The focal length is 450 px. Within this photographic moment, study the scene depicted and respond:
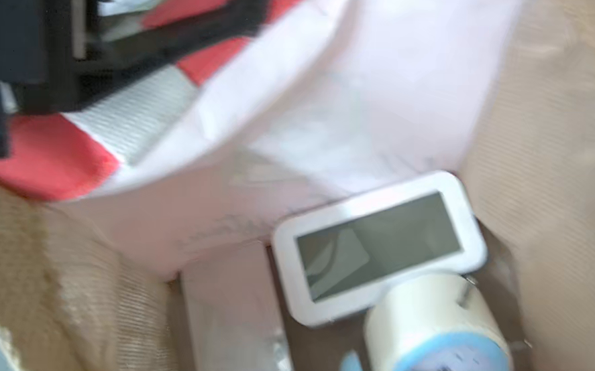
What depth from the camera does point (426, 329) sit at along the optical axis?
9.24 inches

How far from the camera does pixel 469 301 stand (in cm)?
24.5

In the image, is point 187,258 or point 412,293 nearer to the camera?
point 412,293

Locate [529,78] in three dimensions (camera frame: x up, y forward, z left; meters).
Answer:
(0.048, 0.206, -0.112)

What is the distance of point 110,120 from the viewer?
0.156 metres

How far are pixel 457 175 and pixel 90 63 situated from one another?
0.246m

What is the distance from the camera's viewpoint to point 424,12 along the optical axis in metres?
0.204

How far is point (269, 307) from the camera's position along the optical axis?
32.7cm

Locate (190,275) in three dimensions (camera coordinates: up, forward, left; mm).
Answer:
(-62, 340, 74)

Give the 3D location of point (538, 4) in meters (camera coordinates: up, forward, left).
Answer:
(0.072, 0.184, -0.104)

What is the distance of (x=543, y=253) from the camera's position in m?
0.231

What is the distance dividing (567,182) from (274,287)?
0.210 m

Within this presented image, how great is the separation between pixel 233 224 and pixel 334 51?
0.150 m

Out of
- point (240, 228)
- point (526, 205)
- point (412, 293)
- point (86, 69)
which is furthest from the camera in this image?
point (240, 228)

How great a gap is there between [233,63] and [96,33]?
2.07 inches

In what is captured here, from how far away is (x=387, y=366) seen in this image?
244 mm

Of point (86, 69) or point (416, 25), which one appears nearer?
point (86, 69)

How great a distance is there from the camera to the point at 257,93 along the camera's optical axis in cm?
19.1

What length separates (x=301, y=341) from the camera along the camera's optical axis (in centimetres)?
31.4

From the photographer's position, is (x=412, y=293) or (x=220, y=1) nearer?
(x=220, y=1)

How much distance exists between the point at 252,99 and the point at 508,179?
15.6 centimetres

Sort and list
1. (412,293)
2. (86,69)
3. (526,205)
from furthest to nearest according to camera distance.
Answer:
(412,293) > (526,205) > (86,69)

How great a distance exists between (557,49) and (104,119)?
0.578 feet
